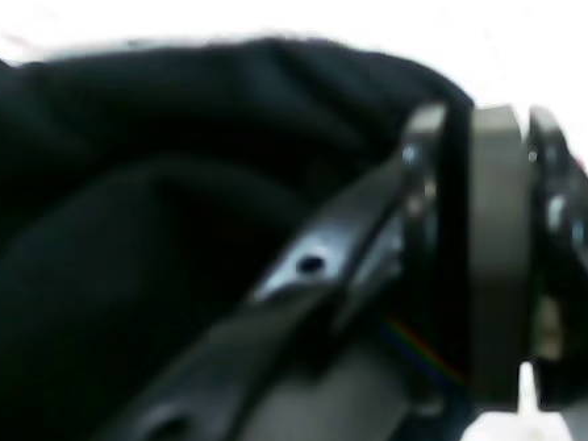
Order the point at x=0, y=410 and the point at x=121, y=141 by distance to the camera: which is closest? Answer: the point at x=0, y=410
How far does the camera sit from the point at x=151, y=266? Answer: around 32.8 centimeters
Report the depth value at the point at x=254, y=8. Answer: around 40.0 centimeters
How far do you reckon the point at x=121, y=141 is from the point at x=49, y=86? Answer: around 3.8 centimeters
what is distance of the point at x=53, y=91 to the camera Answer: around 34.6 centimeters
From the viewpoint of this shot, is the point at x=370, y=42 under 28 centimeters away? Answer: no
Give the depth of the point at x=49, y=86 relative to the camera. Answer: around 34.7 centimeters
